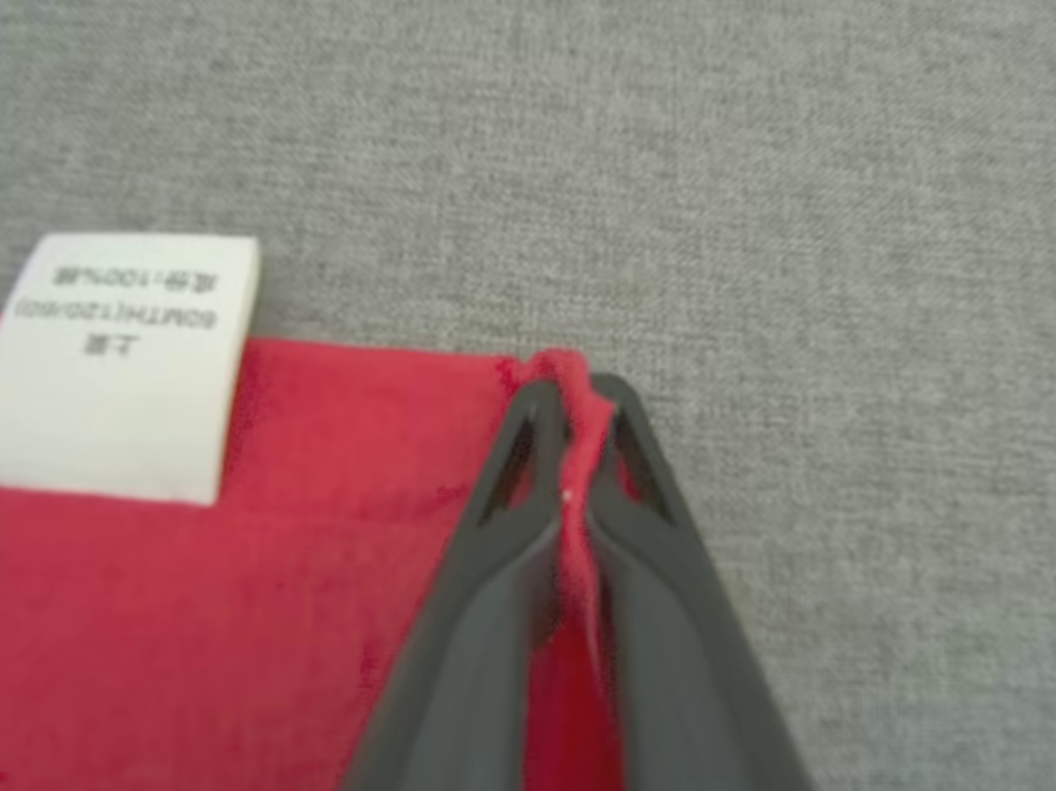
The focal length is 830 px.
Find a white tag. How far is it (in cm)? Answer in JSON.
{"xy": [117, 363], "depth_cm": 9.1}
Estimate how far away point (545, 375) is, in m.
0.10
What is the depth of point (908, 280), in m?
0.12
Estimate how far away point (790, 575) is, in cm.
9.9
